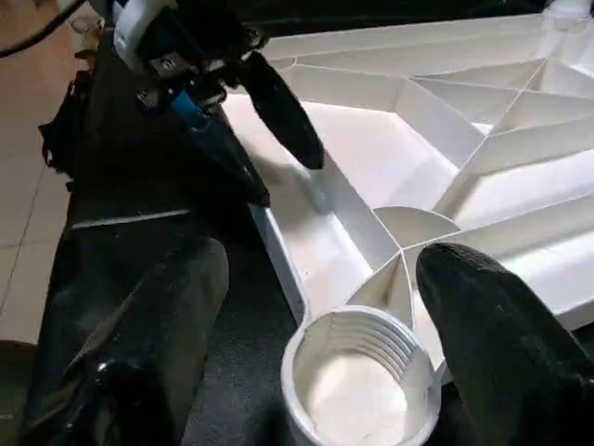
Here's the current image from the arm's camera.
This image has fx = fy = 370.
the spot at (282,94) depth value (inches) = 9.9
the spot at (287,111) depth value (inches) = 10.0
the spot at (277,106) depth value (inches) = 10.0
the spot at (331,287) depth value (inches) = 8.7
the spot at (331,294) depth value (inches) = 8.6
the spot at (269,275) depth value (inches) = 9.1
